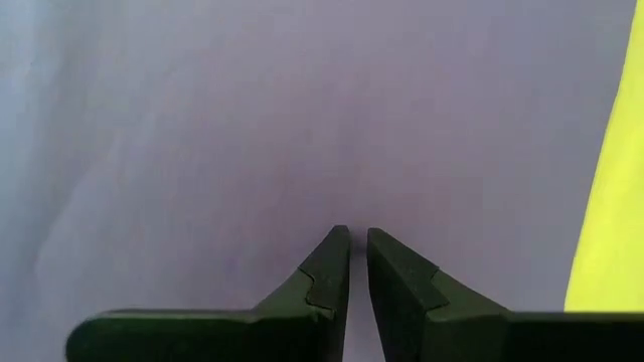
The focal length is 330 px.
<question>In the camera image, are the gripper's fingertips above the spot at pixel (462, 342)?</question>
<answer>yes</answer>
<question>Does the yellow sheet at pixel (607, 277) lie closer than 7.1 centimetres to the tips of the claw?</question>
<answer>no</answer>
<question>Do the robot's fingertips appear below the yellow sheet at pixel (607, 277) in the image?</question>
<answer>no</answer>
